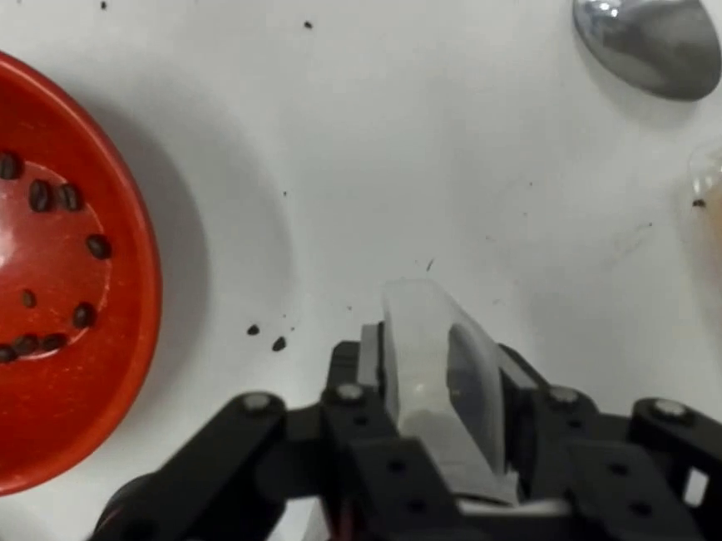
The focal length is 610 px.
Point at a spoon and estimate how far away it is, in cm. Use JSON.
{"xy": [651, 40], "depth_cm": 21.8}
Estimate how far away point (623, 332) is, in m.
0.259
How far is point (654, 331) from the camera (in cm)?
25.8
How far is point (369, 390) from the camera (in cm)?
12.7
